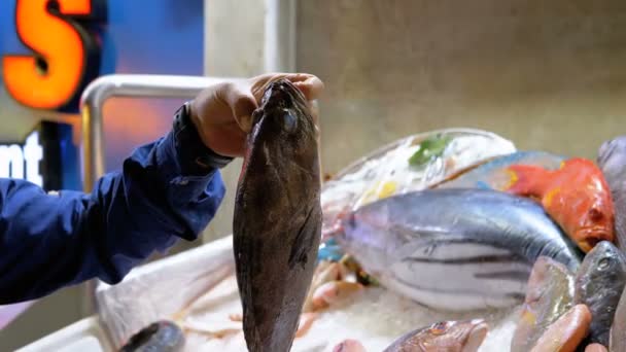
the fish lying on ice at (454,245) - width: 0.19m
the red fish at (570,198) - width: 0.10m
measured depth of the fish lying on ice at (454,245): 1.31m
the red fish at (570,198) distance from the fish lying on ice at (454,245): 0.19m
